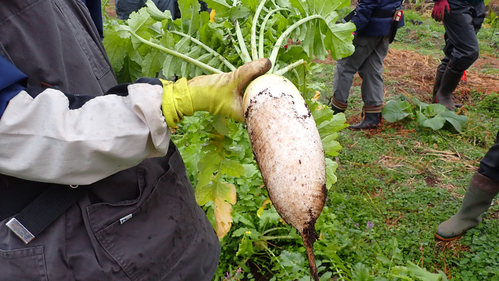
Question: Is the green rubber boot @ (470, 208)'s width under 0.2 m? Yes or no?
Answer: yes

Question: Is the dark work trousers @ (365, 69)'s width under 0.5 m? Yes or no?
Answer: yes

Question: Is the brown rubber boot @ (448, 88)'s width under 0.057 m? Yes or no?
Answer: no

